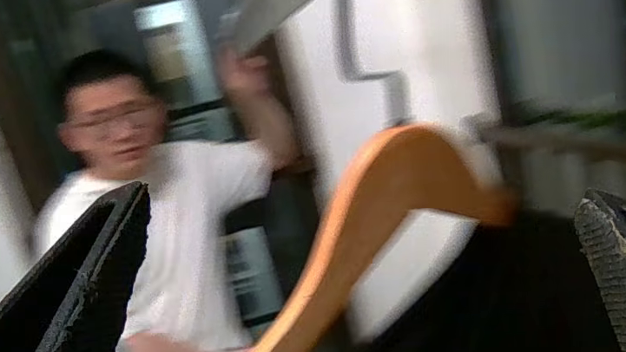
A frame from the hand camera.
From the camera's point of view, is the spot at <168, 324> or the spot at <222, 199> farther away?
Answer: the spot at <222, 199>
Please determine whether the spot at <463, 70> is closer to the camera than the spot at <209, 341>. Write 1 for yes and 0 for no.
Answer: 0
which one is more distant the spot at <147, 157> or the spot at <416, 107>
Answer: the spot at <416, 107>
Q: distance between the spot at <147, 157> and the spot at <463, 70>, in m?
Answer: 0.86 m
Tell me the distance between the spot at <168, 324> and the spot at <209, 341>. [m]
Answer: 0.09 m
Give the 3D distance separating the spot at <233, 165> and the spot at <222, 199>. [m]
Answer: 0.09 m
How far away from the viewer does the spot at <233, 165> sit, in m?
Answer: 1.34 m
